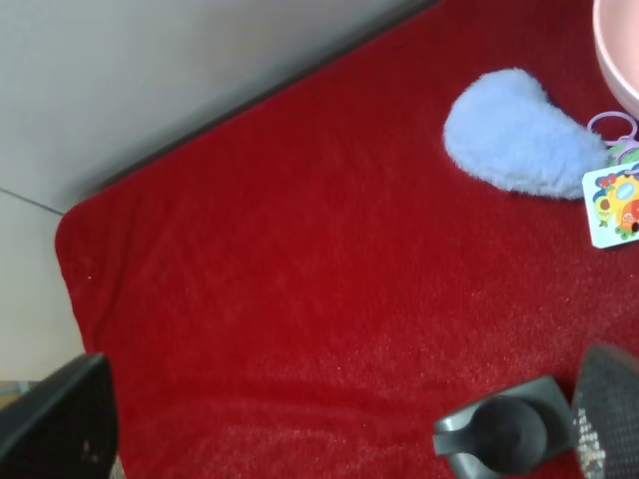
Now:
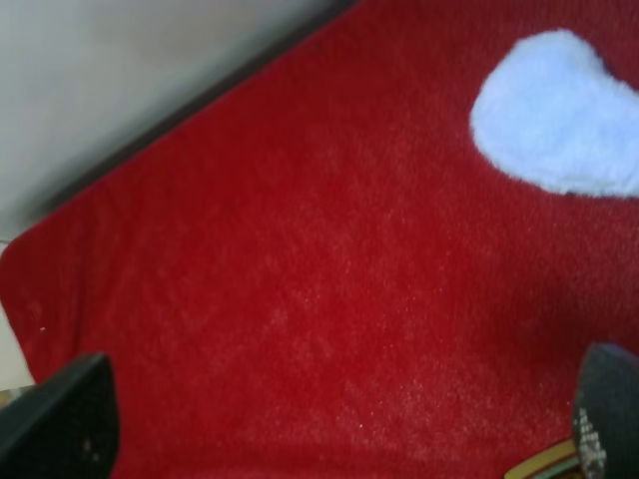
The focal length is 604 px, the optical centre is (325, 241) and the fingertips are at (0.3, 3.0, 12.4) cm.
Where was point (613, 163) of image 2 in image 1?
[544, 166]
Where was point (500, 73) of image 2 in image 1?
[467, 95]
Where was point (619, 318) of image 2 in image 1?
[550, 294]
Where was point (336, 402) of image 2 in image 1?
[322, 349]
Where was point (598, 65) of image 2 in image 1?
[541, 95]
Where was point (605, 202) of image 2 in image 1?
[542, 199]
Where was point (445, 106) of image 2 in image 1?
[428, 123]
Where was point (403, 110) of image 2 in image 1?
[396, 124]
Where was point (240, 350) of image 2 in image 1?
[248, 304]
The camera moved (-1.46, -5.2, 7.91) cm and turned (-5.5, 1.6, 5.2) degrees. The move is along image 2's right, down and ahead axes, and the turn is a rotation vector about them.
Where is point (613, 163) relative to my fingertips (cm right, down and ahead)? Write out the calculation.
Match in image 1: (544, 166)
Lens distortion: small
Corrected for the turn = (544, 166) rotated by (5.5, -1.6, -5.2) degrees = (519, 88)
Parallax in x = 519 − 613 = -94 px
Pixels from centre = 519 − 325 = 194 px
Depth = (focal length × move right − pixels from centre × move ahead) ÷ parallax = (604 × (-1.46) − 194 × 7.91) ÷ (-94) = (-881.84 − 1534.54) ÷ (-94) = -2416.38 ÷ (-94) = 25.7 cm
Right of the camera = (x − centre x) × depth ÷ focal length = (613 − 325) × 25.7 ÷ 604 = 12.3 cm
Down from the camera = (y − centre y) × depth ÷ focal length = (163 − 241) × 25.7 ÷ 604 = -3.3 cm
From the fingertips = (right, down, depth) − fingertips = (12.3, -3.3, 25.7) − (0.3, 3.0, 12.4) = (12.0, -6.3, 13.3) cm
Would closing now pinch that exact spot? no
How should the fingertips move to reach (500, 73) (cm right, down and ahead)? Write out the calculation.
Match in image 1: (467, 95)
Lens distortion: small
Corrected for the turn = (467, 95) rotated by (5.5, -1.6, -5.2) degrees = (436, 21)
Parallax in x = 436 − 500 = -64 px
Pixels from centre = 436 − 325 = 111 px
Depth = (focal length × move right − pixels from centre × move ahead) ÷ parallax = (604 × (-1.46) − 111 × 7.91) ÷ (-64) = (-881.84 − 878.01) ÷ (-64) = -1759.85 ÷ (-64) = 27.5 cm
Right of the camera = (x − centre x) × depth ÷ focal length = (500 − 325) × 27.5 ÷ 604 = 8.0 cm
Down from the camera = (y − centre y) × depth ÷ focal length = (73 − 241) × 27.5 ÷ 604 = -7.6 cm
From the fingertips = (right, down, depth) − fingertips = (8.0, -7.6, 27.5) − (0.3, 3.0, 12.4) = (7.7, -10.6, 15.1) cm
Would closing now pinch that exact spot? no
